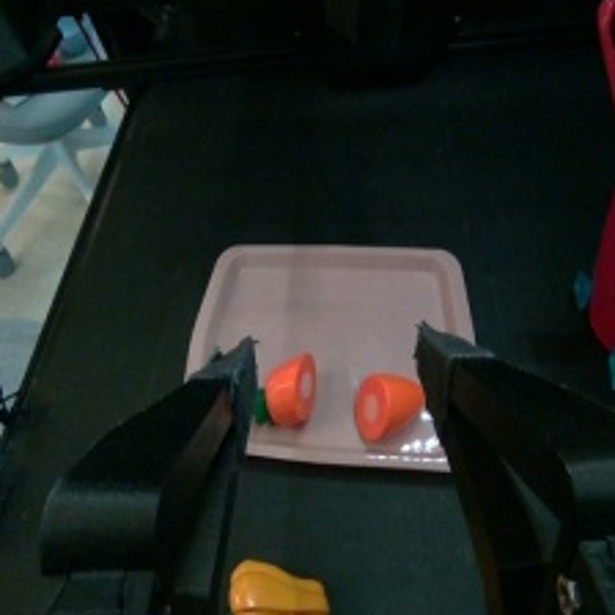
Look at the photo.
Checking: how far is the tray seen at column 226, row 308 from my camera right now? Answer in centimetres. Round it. That's 38 cm.
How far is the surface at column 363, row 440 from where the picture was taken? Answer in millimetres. Roughly 304 mm from the viewpoint.
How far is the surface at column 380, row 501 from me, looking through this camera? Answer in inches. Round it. Somewhere near 11 in.
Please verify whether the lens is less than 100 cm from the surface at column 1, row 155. No.
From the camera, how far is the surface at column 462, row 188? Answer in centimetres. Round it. Around 42 cm.
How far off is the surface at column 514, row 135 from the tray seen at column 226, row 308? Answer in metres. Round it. Best guess: 0.33 m.
